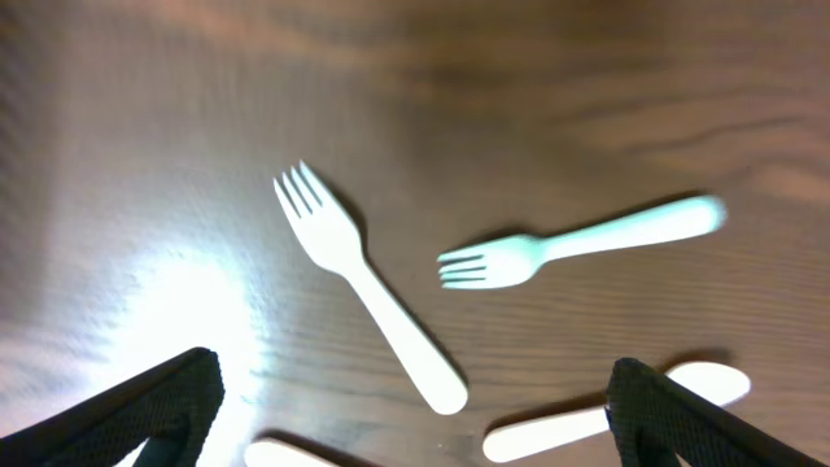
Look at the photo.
**Question:** If the gripper drifted off the fork at (320, 222) and ended up over the spoon at (716, 382), which way did it drift, left or right?
**Answer:** right

**Question:** If you listed the objects in the order a Hebrew reader scans a line, which comes first, the fork at (320, 222) or the spoon at (716, 382)?
**Answer:** the spoon

